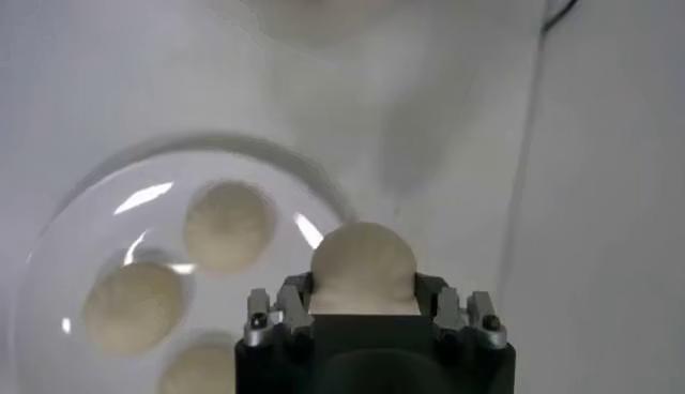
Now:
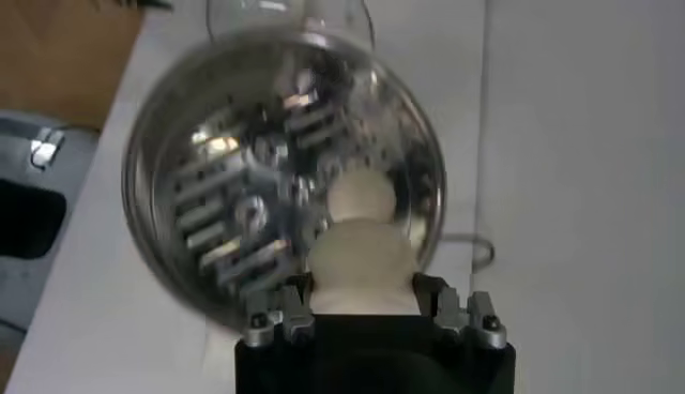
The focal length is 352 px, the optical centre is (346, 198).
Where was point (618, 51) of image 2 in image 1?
out of view
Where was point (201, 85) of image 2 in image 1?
out of view
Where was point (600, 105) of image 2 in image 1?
out of view
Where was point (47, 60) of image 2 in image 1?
out of view
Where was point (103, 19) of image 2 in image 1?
out of view
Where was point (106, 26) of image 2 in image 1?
out of view
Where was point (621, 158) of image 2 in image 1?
out of view
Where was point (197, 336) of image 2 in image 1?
[173, 105]
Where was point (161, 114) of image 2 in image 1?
out of view
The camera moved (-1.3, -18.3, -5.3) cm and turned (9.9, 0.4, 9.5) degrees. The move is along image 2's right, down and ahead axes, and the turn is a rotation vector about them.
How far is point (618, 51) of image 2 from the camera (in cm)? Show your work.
Match in image 1: out of view, so can't triangulate
Depth: about 76.2 cm
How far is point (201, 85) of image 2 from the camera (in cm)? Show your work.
Match in image 1: out of view, so can't triangulate
Depth: about 36.5 cm
